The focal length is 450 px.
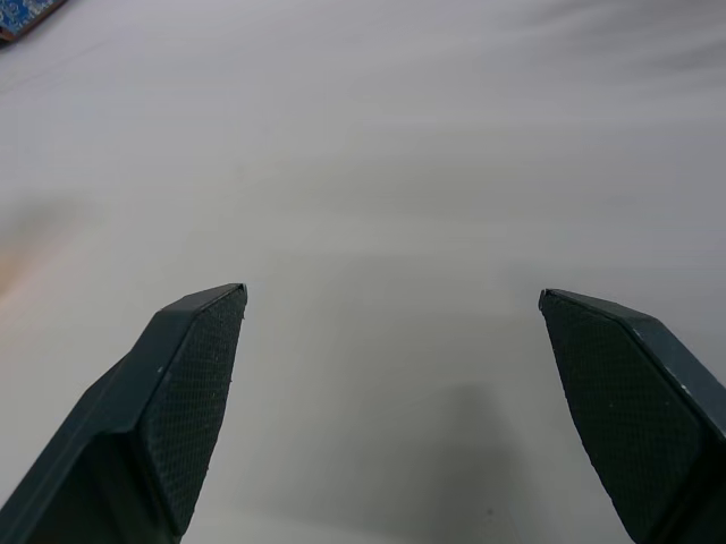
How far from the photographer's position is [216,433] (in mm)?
80

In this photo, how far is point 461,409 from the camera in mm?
106

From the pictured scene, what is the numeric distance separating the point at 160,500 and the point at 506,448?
6.7cm

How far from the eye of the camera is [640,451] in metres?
0.067

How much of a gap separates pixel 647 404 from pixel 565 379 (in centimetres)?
2.2

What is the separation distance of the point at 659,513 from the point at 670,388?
1.8 cm

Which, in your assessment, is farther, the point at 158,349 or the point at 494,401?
the point at 494,401

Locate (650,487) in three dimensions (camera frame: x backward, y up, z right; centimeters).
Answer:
(-6.5, -3.2, 4.2)

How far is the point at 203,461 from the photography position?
0.241 ft

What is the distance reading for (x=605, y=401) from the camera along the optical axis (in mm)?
76

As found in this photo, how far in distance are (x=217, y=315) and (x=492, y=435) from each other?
0.064 meters

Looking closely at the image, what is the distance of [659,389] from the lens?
0.064 meters

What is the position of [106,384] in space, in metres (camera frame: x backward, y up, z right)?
(-0.061, -0.015, -0.036)

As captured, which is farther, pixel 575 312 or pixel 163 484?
pixel 575 312

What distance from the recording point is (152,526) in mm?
62

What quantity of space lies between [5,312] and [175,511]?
16.2 centimetres

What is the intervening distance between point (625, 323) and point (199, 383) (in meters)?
0.071

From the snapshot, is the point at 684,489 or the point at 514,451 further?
the point at 514,451

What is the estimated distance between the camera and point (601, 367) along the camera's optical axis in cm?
7.8

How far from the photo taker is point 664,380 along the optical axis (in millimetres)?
63

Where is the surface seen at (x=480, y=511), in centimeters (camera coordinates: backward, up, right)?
(-8.5, -4.6, 2.2)
